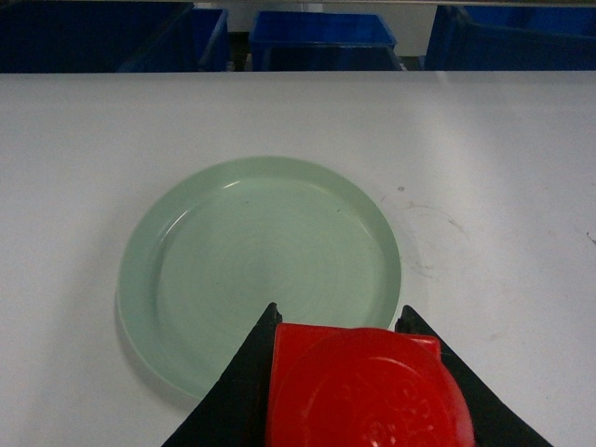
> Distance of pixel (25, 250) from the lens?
26.7 centimeters.
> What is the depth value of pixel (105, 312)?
24.1 centimeters.
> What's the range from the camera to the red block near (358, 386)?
5.8 centimeters.
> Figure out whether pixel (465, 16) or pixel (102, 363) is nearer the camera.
Pixel (102, 363).
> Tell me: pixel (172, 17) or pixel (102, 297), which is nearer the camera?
Pixel (102, 297).
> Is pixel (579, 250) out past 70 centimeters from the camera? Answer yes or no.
No.
